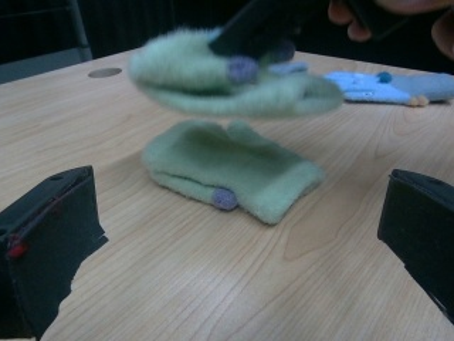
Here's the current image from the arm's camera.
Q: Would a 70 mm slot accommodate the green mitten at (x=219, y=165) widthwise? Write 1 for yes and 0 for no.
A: 0
